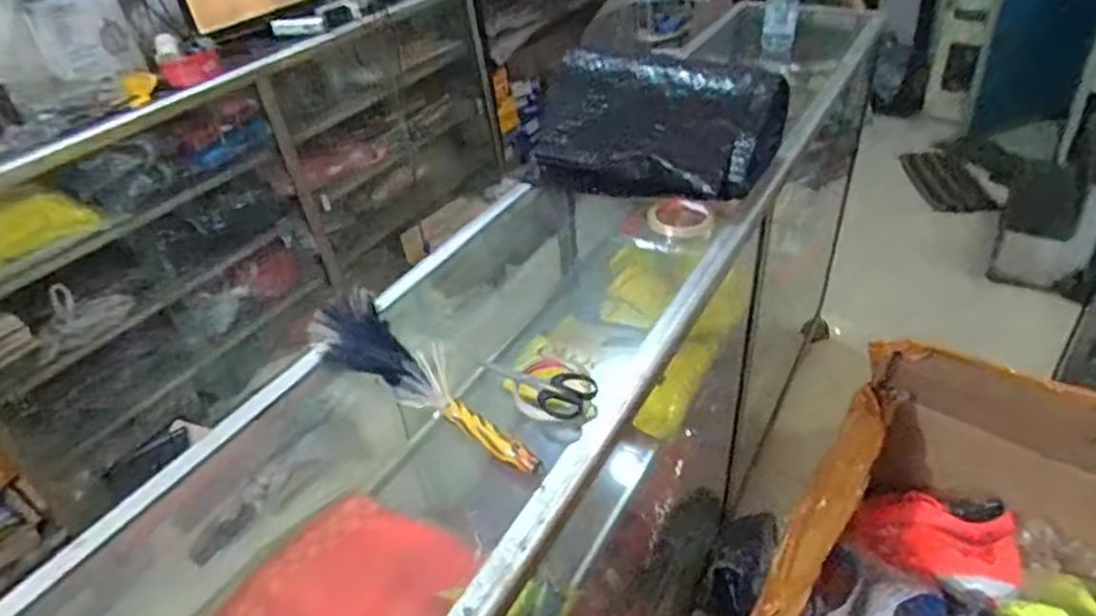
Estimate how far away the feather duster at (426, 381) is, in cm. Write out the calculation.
Edge pixels: (324, 307), (531, 472)
Real size ~ 27.9 cm
Size in pixels = sqrt((531 - 324)**2 + (472 - 307)**2) = 265 px
Focal length ~ 690 px
Depth = focal length * real size / size in pixels = 690 * 27.9 / 265 = 72.6 cm
